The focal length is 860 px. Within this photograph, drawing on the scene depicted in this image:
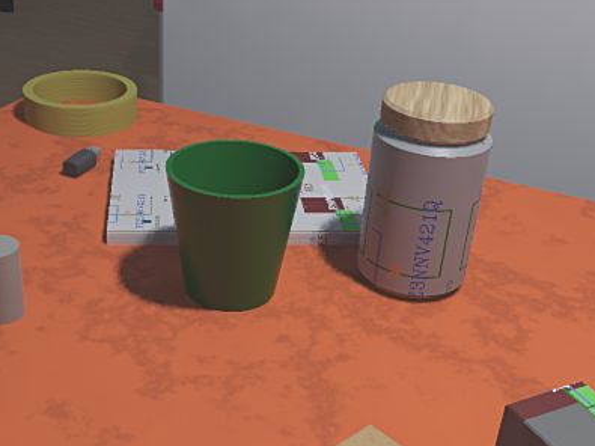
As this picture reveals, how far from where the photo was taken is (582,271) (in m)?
0.55

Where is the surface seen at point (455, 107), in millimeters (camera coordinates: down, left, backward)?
(-61, -84, -464)

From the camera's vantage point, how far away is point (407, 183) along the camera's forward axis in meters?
0.47

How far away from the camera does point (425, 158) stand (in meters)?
0.46

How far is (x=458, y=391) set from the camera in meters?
0.43

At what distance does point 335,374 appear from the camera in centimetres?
43.5

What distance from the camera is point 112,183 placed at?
1.920 feet

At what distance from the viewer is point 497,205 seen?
0.62 meters

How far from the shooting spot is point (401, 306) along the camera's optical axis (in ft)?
1.63

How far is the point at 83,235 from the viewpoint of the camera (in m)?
0.54
